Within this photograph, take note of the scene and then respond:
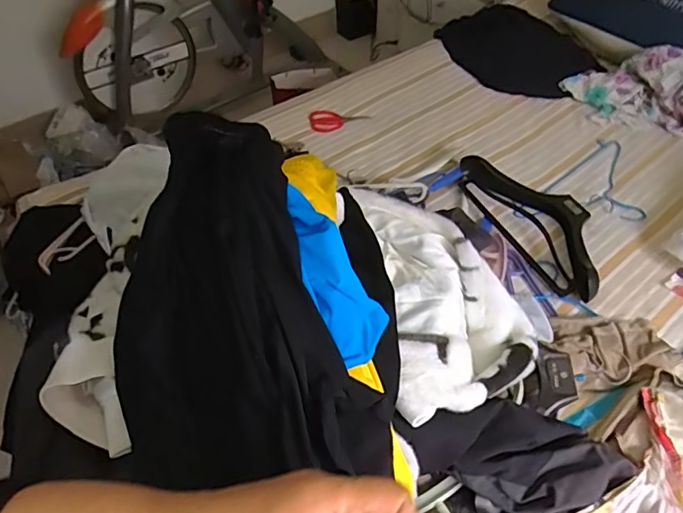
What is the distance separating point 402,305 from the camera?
2.435ft

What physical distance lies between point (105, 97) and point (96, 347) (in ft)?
4.78

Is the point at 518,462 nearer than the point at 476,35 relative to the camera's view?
Yes

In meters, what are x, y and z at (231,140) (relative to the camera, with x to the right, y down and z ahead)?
(-0.152, -0.160, 0.719)

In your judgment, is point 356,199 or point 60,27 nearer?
point 356,199

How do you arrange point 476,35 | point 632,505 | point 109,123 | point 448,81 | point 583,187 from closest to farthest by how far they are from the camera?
1. point 632,505
2. point 583,187
3. point 448,81
4. point 476,35
5. point 109,123

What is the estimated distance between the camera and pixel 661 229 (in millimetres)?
1134

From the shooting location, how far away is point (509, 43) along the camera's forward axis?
1.70 metres

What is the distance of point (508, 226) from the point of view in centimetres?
116.8

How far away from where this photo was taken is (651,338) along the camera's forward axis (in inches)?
36.34

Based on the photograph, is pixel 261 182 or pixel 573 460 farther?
pixel 573 460

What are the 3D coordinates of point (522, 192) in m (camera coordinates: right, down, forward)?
(0.418, -0.148, 1.209)

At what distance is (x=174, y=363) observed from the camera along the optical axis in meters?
0.65

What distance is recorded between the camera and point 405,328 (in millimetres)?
725

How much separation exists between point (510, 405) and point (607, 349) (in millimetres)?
300

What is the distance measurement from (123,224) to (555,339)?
0.78m

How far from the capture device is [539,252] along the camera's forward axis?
1099mm

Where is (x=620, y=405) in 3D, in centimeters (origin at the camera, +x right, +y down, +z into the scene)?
(44.6, 23.7, 83.5)

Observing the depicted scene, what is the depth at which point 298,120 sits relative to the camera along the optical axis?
1415 mm

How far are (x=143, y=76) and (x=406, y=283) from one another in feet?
5.22

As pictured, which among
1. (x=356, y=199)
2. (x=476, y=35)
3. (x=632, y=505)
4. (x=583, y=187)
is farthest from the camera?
(x=476, y=35)

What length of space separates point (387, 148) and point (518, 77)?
0.67 metres

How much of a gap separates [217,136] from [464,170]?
2.258 ft
